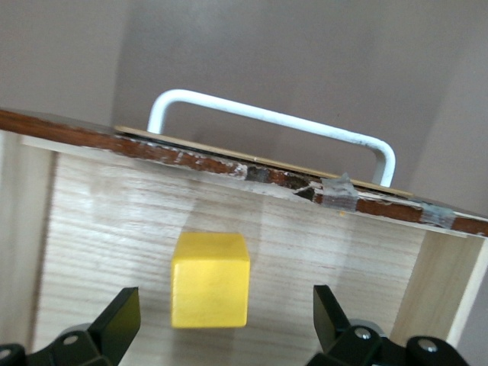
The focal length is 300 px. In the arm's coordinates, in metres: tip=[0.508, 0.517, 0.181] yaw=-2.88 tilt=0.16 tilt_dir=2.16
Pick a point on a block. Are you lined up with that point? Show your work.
Block: pixel (210, 278)
Where the gripper would land: (226, 274)
Gap right in the image ≈ -0.010 m
Gap up in the image ≈ -0.002 m
Image right, in the arm's axes = (cos(yaw), sin(yaw)) = (cos(-2.88), sin(-2.88)) = (-0.966, -0.259)
Image up, in the arm's axes = (-sin(yaw), cos(yaw)) = (0.259, -0.966)
Move = gap right × image right + gap up × image up = -0.010 × (-0.966, -0.259) + (-0.002) × (0.259, -0.966) = (0.009, 0.005) m
New position = tip + move = (0.508, 0.517) + (0.009, 0.005) = (0.517, 0.522) m
Length of the move = √(0.009² + 0.005²) = 0.010 m
Lined up (within 0.02 m)? 0.010 < 0.02, so yes
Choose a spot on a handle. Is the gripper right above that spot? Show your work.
Handle: pixel (273, 117)
Where the gripper would land: (226, 274)
Gap right in the image ≈ 0.033 m
Gap up in the image ≈ 0.092 m
Image right, in the arm's axes = (cos(yaw), sin(yaw)) = (cos(-2.88), sin(-2.88)) = (-0.966, -0.259)
Image up, in the arm's axes = (-sin(yaw), cos(yaw)) = (0.259, -0.966)
Move = gap right × image right + gap up × image up = 0.033 × (-0.966, -0.259) + 0.092 × (0.259, -0.966) = (-0.008, -0.097) m
New position = tip + move = (0.508, 0.517) + (-0.008, -0.097) = (0.500, 0.420) m
Length of the move = √((-0.008)² + (-0.097)²) = 0.097 m
Lined up (within 0.02 m)? 0.097 ≥ 0.02, so no
